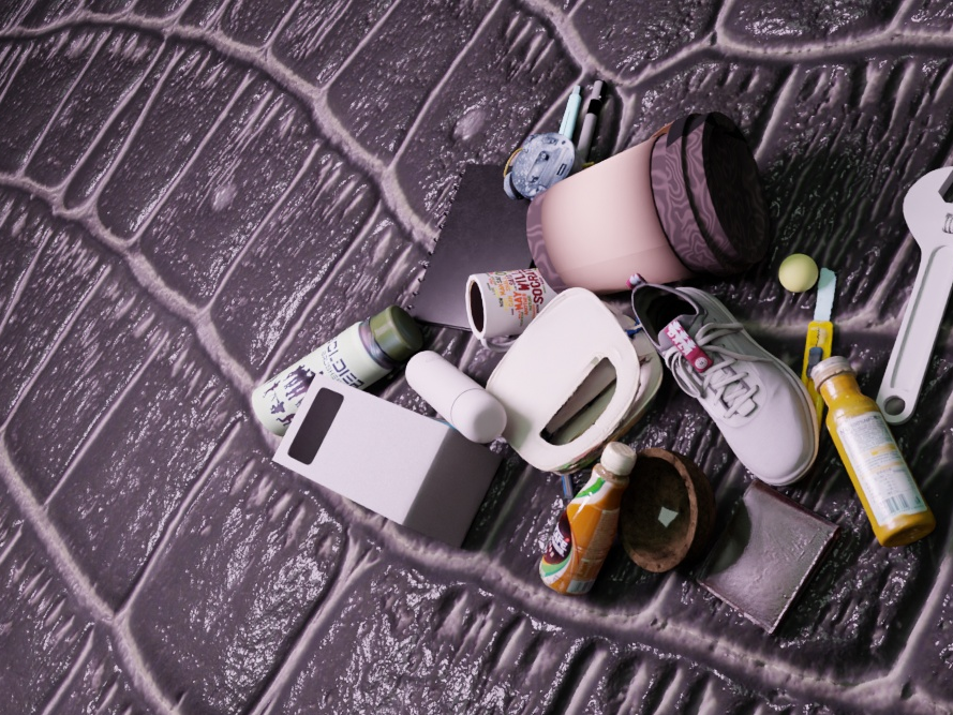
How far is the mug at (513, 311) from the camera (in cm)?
115.4
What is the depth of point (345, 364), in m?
1.225
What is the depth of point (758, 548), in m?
0.925
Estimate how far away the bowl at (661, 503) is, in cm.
98.0
